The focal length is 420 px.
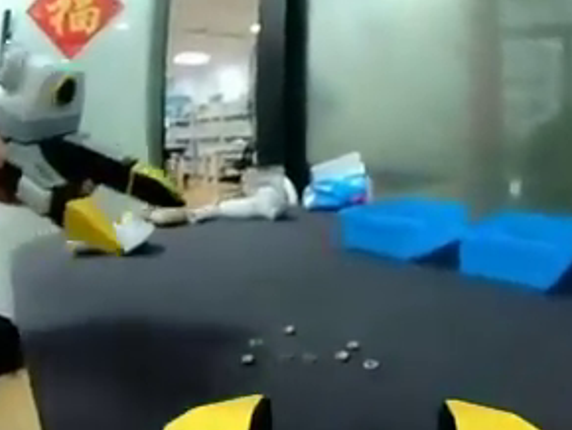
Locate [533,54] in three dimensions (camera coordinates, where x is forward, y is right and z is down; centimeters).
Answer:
(56.3, 39.8, -26.9)

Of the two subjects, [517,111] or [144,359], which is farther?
[517,111]

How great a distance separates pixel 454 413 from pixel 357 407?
0.148m

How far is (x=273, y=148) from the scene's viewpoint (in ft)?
3.472

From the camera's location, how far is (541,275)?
1.182 feet

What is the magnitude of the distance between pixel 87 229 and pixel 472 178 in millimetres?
645

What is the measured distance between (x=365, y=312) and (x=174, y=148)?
1619 millimetres

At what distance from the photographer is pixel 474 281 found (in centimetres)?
41.7

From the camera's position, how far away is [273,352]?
297 millimetres

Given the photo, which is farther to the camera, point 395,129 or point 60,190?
point 395,129

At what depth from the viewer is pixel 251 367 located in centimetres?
27.4

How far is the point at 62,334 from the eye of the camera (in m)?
0.315

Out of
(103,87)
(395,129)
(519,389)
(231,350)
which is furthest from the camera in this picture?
(103,87)

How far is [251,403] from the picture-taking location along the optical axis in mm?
100

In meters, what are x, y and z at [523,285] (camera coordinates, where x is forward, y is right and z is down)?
(0.377, 0.242, 0.075)

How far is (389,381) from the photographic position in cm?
24.7

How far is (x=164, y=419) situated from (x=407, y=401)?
143 millimetres
